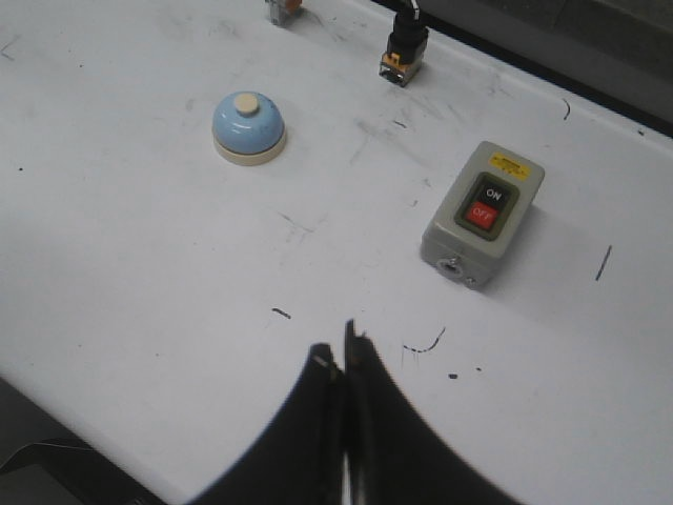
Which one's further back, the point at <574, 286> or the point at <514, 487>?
the point at <574, 286>
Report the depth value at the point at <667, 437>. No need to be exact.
14 in
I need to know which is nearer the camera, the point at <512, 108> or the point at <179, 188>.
the point at <179, 188>
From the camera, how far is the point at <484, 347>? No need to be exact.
15 in
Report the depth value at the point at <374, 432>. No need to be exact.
3 in
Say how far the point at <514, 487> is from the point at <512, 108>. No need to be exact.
13 in
